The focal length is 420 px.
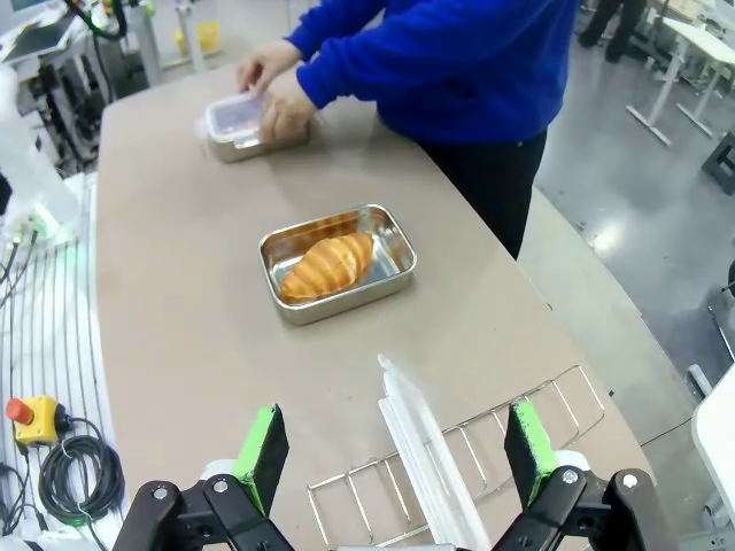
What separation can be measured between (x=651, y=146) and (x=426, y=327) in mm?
2894

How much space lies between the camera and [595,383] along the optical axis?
1.587 ft

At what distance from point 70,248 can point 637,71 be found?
465.2 cm

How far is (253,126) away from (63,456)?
68.5cm

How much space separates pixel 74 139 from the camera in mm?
1841

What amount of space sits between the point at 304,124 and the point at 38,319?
66.0 centimetres

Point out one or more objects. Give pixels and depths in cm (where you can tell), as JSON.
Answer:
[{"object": "uncovered container", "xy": [391, 270], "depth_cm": 57.1}, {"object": "wire rack", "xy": [540, 402]}]

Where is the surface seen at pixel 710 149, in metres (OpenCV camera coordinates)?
(2.857, -1.147, 2.487)

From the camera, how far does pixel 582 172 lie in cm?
213.5

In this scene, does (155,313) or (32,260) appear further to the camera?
(32,260)

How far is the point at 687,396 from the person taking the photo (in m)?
1.35

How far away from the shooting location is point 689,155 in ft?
7.79

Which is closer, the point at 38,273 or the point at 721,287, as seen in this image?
the point at 38,273

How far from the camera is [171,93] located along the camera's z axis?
845 millimetres

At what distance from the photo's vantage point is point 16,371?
0.58 meters

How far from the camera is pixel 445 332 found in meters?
0.52

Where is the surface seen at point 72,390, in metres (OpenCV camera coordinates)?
(-0.516, 0.182, 0.582)

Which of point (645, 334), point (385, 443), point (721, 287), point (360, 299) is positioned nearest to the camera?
point (385, 443)
